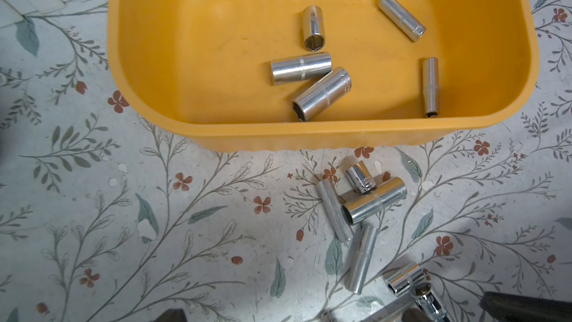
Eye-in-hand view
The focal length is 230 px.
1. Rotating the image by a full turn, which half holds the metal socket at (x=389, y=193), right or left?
right
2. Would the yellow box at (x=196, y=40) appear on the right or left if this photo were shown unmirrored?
left
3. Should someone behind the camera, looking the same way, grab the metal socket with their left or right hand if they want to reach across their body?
left
